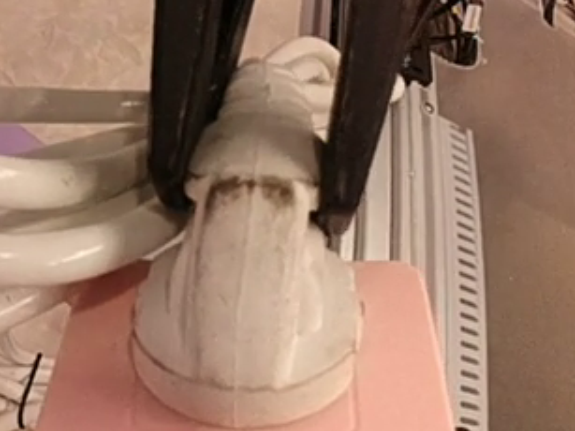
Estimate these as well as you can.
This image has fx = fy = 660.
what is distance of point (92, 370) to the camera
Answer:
91 mm from the camera.
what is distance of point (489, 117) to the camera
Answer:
592 mm from the camera.
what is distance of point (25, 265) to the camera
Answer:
84 mm from the camera.
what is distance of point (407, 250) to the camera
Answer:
458 mm from the camera.
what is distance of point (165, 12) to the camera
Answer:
86 mm from the camera.
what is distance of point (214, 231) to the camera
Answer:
83 mm from the camera.
